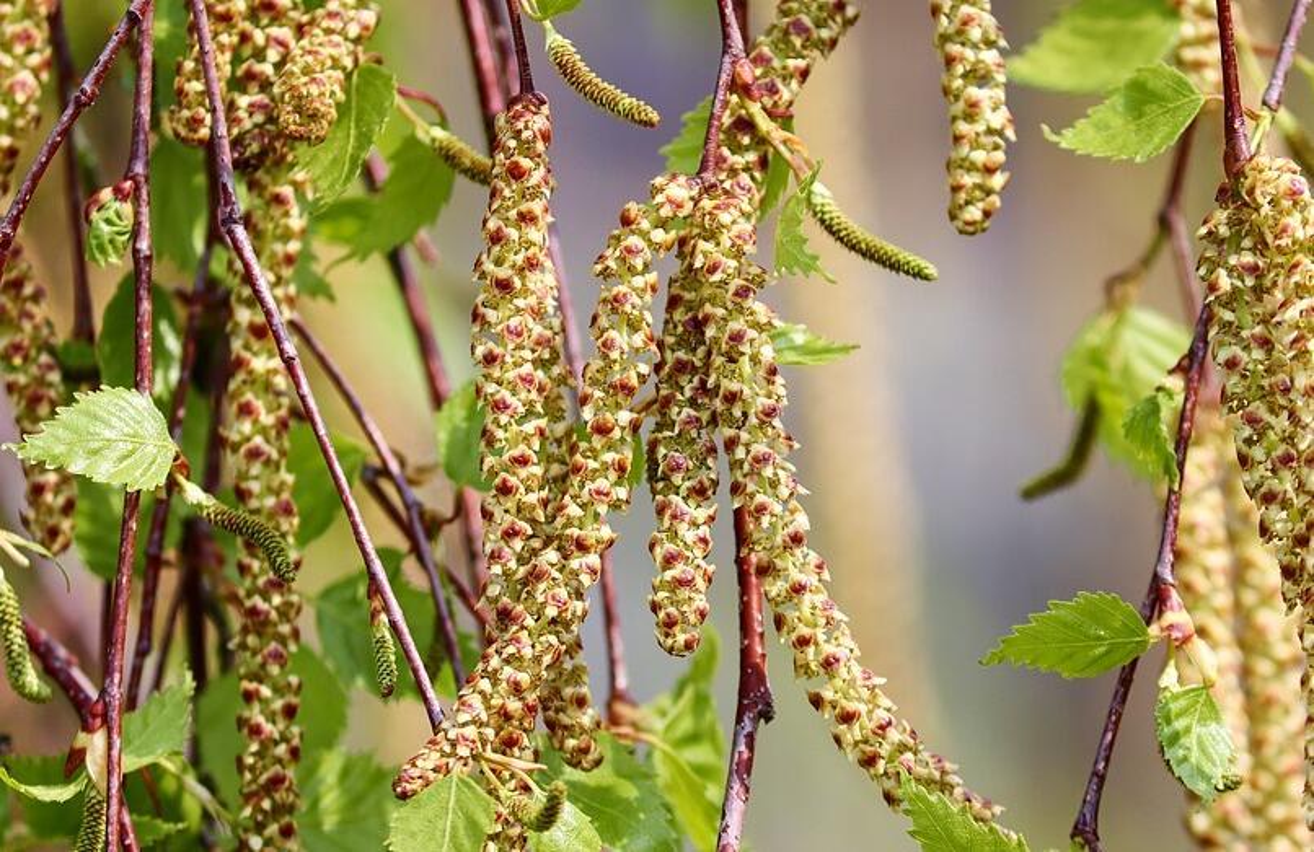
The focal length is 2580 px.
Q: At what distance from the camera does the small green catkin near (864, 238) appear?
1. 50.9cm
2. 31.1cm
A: 2. 31.1cm
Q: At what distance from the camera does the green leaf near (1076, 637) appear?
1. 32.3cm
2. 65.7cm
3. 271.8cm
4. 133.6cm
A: 1. 32.3cm
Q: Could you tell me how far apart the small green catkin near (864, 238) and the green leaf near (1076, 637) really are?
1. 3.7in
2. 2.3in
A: 2. 2.3in
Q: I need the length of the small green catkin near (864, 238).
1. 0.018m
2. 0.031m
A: 1. 0.018m
